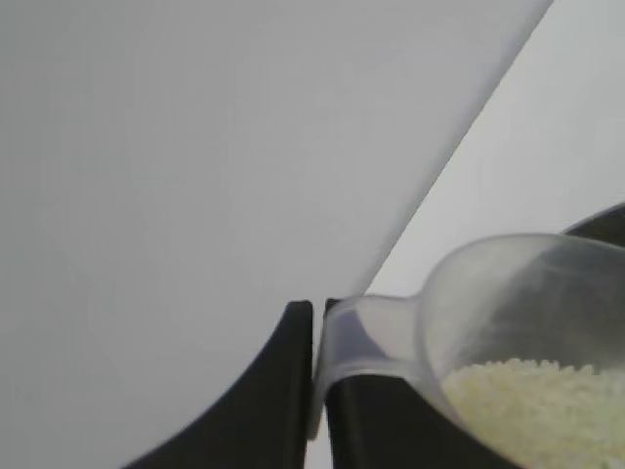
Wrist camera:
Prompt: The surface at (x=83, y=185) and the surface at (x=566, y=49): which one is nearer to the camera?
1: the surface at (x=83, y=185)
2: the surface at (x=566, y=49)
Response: 1

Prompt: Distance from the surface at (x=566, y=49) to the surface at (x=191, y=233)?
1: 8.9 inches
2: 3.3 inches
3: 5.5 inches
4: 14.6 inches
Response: 4

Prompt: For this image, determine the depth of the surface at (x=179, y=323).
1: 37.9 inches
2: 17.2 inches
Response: 2

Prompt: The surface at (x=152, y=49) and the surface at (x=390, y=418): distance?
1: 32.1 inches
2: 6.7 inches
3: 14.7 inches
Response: 3

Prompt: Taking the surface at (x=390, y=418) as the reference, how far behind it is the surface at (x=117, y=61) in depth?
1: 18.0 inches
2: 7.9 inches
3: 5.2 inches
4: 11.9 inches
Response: 4

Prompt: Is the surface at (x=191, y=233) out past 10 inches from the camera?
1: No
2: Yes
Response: 2

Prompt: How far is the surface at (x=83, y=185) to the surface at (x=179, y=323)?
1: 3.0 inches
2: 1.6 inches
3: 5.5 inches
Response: 3

